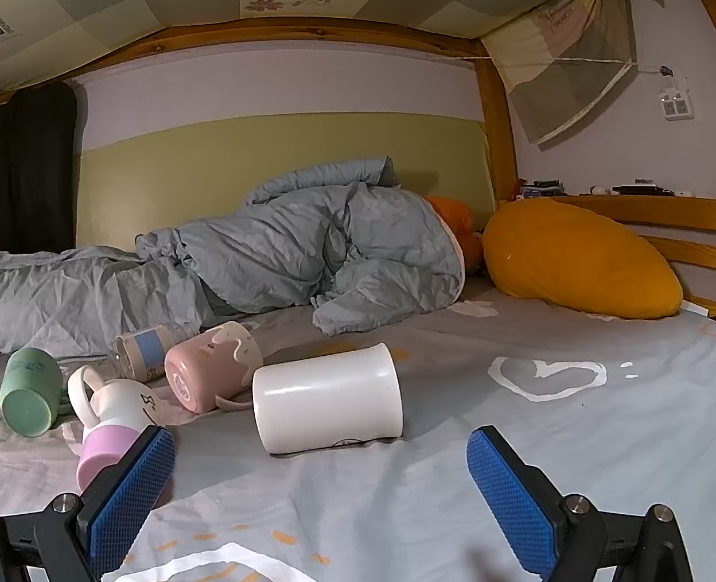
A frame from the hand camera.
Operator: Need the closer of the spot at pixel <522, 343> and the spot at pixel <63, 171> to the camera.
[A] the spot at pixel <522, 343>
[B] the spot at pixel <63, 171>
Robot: A
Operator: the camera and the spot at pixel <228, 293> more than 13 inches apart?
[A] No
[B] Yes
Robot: B
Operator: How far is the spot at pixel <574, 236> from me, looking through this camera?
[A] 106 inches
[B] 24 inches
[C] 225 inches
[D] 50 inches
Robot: B
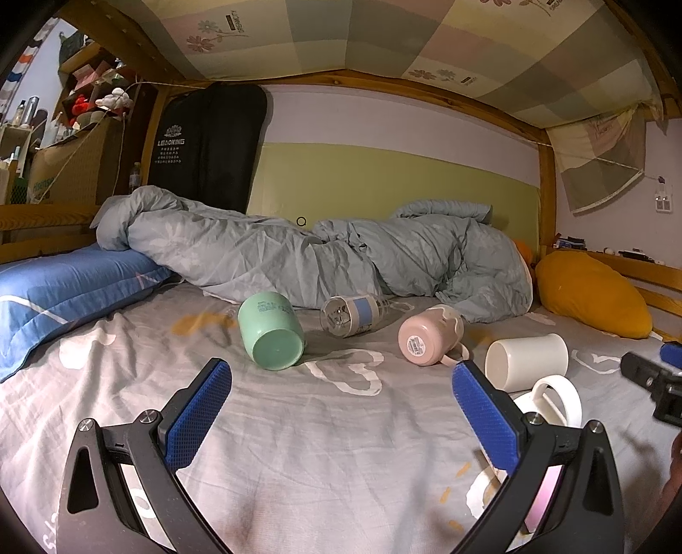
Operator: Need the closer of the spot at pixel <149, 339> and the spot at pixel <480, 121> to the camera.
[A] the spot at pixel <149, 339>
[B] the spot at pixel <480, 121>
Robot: A
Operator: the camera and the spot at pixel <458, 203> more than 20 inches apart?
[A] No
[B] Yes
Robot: B
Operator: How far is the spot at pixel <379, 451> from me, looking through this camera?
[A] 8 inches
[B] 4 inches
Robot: A
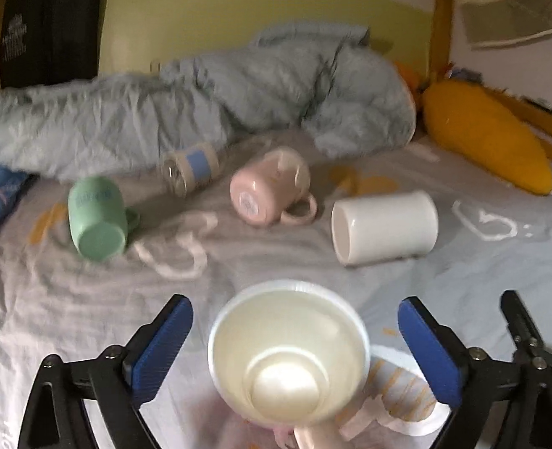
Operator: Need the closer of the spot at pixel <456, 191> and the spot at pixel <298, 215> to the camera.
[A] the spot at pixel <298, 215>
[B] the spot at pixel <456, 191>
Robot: A
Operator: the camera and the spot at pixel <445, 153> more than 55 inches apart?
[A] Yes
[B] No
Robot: B
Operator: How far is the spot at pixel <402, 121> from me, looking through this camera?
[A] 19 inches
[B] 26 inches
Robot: B
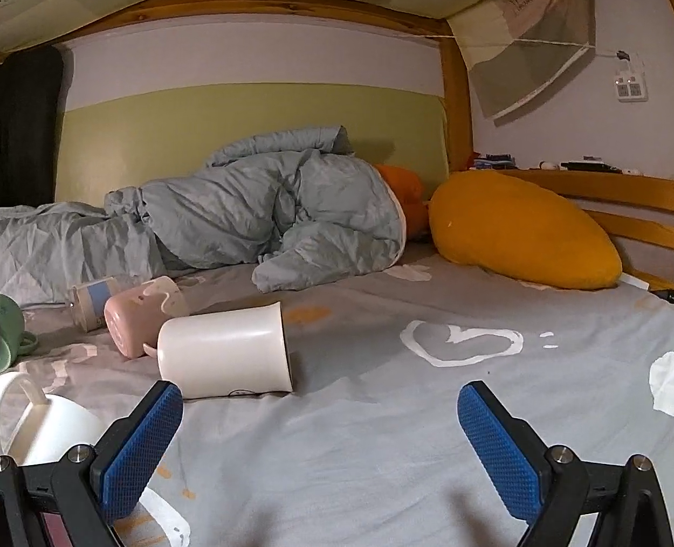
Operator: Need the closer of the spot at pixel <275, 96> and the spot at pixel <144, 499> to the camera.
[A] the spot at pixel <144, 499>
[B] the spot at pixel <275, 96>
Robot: A
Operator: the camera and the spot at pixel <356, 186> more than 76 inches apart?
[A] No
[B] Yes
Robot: A
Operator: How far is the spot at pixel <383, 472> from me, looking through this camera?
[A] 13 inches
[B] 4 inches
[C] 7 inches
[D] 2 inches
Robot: C
